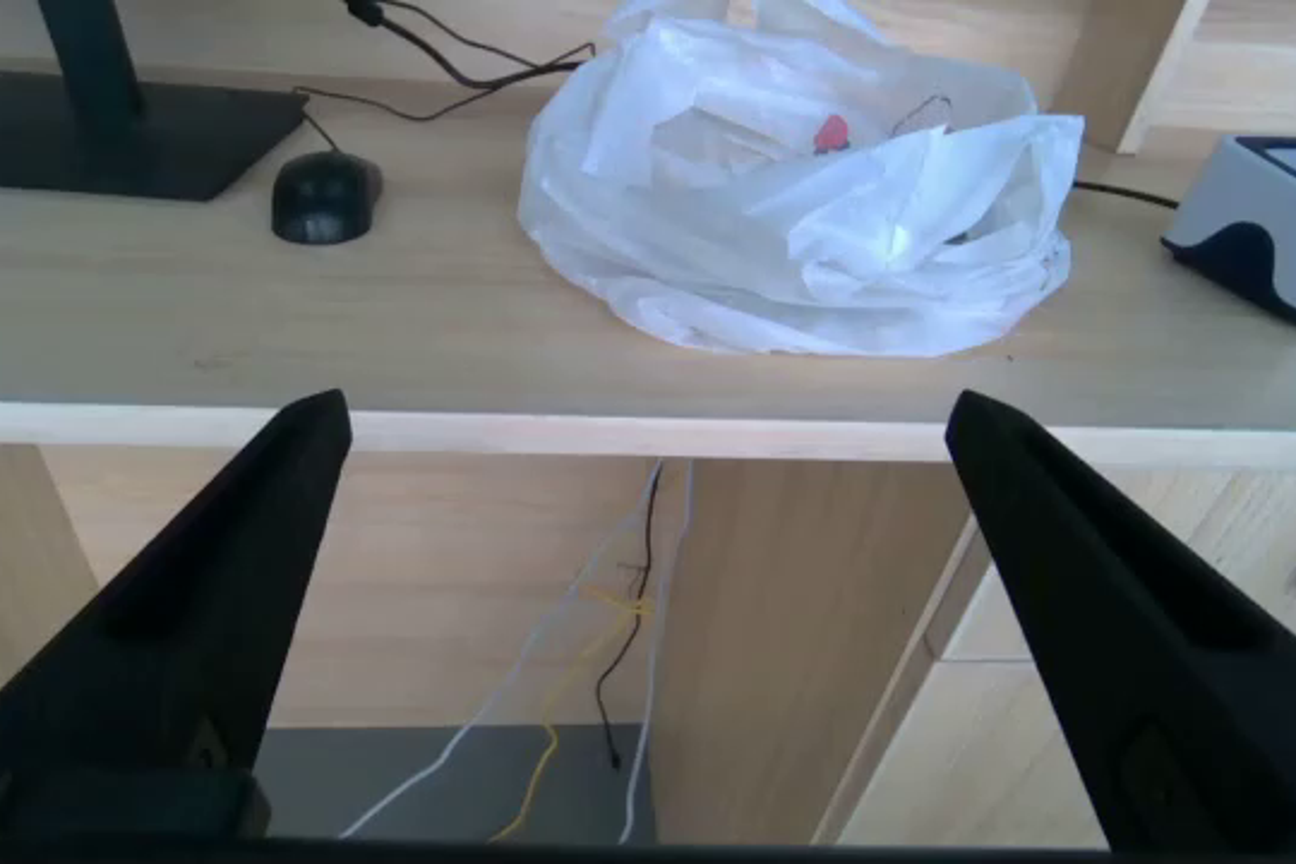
Okay, the black mouse versus the crumpled white shopping bag: which one's closer to the camera?
[A] the crumpled white shopping bag
[B] the black mouse
Answer: [A]
Would a 4 cm slot accommodate the black mouse widthwise?
[A] No
[B] Yes
Answer: [A]
The crumpled white shopping bag is how far from the white barcode scanner?
[A] 29.5 cm
[B] 42.4 cm
[C] 14.2 cm
[D] 20.5 cm
Answer: [A]
how far away is the white barcode scanner from the camera in this shot
[A] 80.9 cm
[B] 41.2 cm
Answer: [B]
